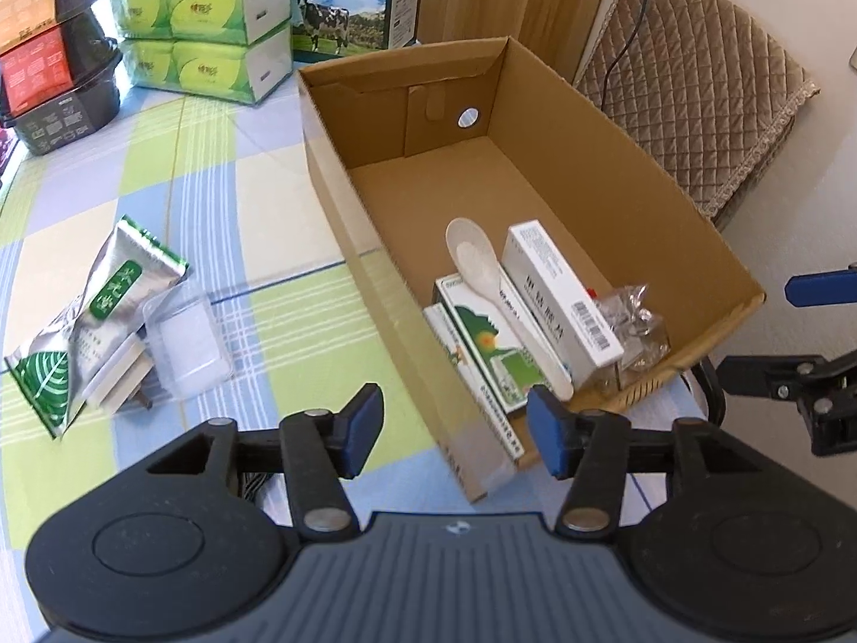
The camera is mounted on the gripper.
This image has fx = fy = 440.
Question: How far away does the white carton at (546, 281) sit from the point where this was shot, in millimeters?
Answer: 297 mm

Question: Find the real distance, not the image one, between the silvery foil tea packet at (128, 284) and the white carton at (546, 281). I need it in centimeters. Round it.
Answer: 33 cm

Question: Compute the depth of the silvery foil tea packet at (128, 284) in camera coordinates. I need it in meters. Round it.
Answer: 0.29 m

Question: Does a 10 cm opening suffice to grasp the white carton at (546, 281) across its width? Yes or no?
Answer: Yes

